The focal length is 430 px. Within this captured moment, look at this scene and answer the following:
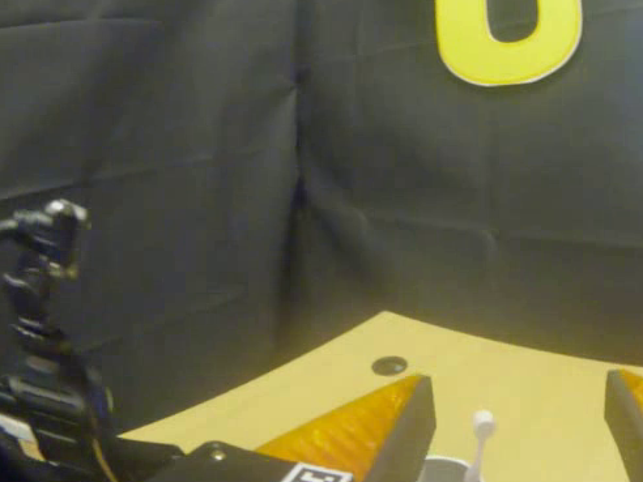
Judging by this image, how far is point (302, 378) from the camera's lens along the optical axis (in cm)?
62.0

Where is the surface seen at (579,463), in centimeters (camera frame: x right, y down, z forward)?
(22.4, 27.6, 32.3)

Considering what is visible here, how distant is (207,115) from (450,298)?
0.71 m

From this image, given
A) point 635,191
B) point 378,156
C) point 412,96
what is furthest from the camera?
point 378,156

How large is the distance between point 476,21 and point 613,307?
59.7cm

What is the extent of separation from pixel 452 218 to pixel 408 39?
408 mm

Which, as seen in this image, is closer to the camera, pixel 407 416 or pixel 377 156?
pixel 407 416

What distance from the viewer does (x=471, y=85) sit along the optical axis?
2.096 feet

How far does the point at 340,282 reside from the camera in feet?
3.43

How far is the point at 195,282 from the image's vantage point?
38.44 inches

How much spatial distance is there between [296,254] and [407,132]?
476 millimetres

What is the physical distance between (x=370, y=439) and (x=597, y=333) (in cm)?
60.3

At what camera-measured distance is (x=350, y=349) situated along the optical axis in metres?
0.68

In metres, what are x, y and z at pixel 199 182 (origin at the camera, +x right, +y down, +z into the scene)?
(-0.295, -0.137, 0.952)

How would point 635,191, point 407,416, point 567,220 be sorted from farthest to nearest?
point 567,220 → point 635,191 → point 407,416

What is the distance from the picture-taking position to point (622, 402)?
0.10m

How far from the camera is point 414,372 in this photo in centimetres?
58.1

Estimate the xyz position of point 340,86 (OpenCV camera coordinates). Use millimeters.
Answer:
(22, -388, 908)

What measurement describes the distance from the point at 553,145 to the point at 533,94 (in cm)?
10.0

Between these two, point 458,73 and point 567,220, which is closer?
point 567,220

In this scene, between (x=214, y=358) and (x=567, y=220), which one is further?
(x=214, y=358)

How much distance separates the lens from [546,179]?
56.2 centimetres

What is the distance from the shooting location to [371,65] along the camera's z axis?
0.82 metres
